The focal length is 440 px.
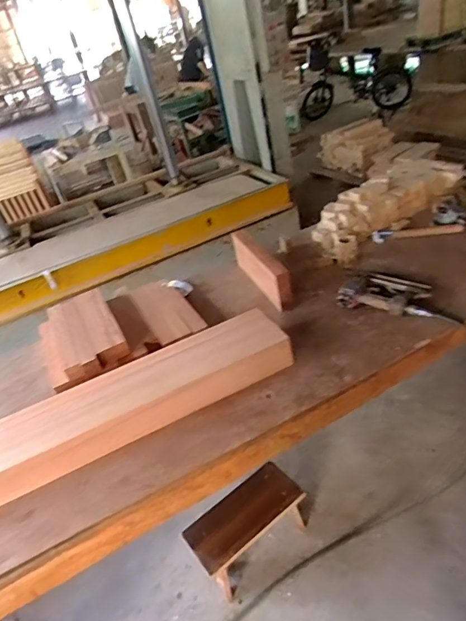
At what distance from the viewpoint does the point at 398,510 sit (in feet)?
4.846

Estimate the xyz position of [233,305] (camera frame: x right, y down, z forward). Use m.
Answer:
(0.003, -0.015, 1.369)

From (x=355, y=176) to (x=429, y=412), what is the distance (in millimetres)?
1452

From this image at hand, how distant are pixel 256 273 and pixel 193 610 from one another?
1064mm

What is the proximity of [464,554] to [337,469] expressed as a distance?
17.63 inches

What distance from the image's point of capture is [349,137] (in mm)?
2411

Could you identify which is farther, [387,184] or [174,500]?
[387,184]

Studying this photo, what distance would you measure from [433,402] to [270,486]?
0.717 meters

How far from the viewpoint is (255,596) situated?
135.1cm

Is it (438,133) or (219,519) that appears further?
(438,133)

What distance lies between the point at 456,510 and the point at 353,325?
2.423ft

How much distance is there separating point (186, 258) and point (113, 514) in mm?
1752

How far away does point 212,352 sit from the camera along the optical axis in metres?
1.095

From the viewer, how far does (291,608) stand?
1304 millimetres

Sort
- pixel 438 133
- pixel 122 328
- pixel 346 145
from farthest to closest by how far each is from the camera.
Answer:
pixel 346 145 > pixel 438 133 > pixel 122 328

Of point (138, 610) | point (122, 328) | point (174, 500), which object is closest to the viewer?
point (174, 500)

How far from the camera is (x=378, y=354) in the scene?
109.3 cm

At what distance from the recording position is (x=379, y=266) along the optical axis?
4.538ft

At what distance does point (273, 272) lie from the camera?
48.32 inches

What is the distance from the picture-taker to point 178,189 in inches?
100.95

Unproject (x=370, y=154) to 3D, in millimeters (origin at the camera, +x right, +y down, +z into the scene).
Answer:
(731, -826, 2343)

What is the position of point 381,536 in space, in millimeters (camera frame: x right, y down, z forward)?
(462, 701, 1369)

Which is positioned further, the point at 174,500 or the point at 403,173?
the point at 403,173
